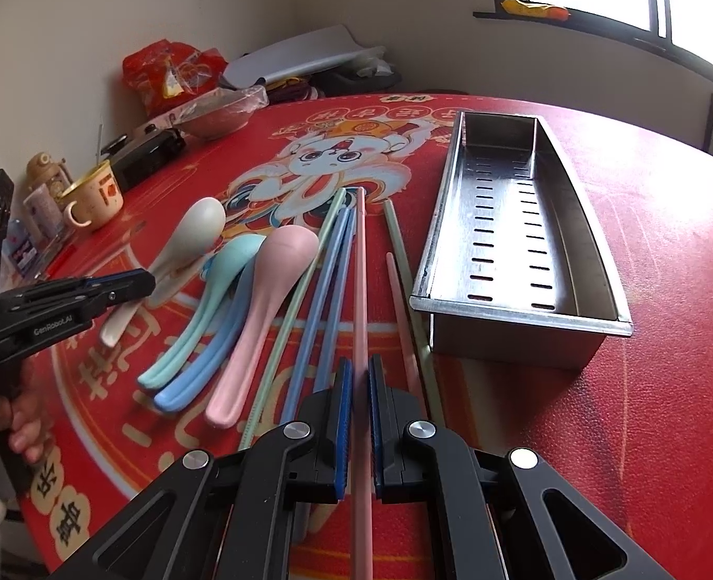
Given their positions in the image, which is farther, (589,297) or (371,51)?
(371,51)

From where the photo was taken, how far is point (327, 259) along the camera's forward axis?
0.681 feet

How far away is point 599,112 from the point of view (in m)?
0.817

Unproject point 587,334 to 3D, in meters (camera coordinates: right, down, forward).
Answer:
(0.096, 0.018, 0.108)

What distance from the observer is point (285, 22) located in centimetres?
101.3

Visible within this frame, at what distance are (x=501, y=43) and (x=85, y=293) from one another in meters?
1.329

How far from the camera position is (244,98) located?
0.495 meters

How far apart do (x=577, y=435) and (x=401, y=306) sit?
114mm

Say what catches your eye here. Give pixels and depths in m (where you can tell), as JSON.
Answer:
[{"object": "perforated steel utensil tray", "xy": [594, 258], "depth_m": 0.132}, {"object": "pink chopstick", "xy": [360, 279]}]

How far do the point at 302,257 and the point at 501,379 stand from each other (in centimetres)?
13.2

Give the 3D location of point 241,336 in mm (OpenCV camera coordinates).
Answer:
(-64, 26, 171)

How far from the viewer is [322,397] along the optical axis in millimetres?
92

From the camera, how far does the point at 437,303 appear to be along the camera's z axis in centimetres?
12.3

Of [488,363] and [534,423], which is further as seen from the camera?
[488,363]

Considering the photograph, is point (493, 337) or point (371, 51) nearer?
point (493, 337)

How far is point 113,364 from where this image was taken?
0.604 feet

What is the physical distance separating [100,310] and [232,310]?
0.089 metres

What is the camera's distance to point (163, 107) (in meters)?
0.610
